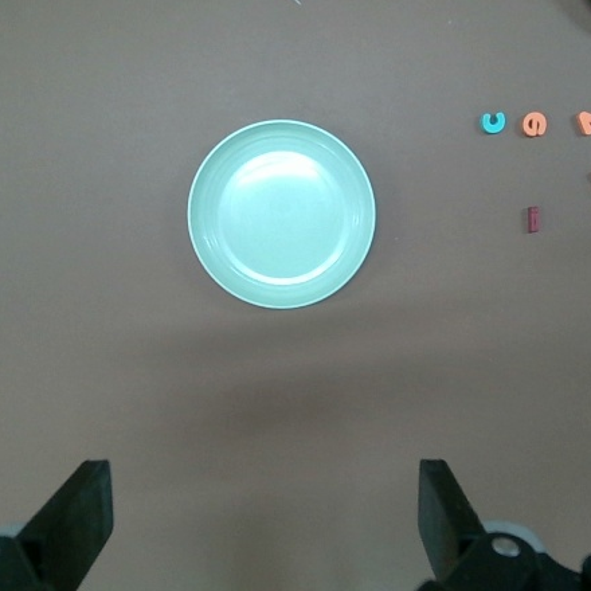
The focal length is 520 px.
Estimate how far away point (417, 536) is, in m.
0.628
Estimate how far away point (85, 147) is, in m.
0.557
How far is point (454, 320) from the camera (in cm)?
59.4
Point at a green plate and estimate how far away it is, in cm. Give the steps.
Location: (282, 207)
Opposite edges: (281, 120), (281, 308)
Span in pixels = 308 - 120 = 188 px
Real span: about 19.8 cm
Depth = focal length * real span / span in pixels = 520 * 19.8 / 188 = 54.8 cm
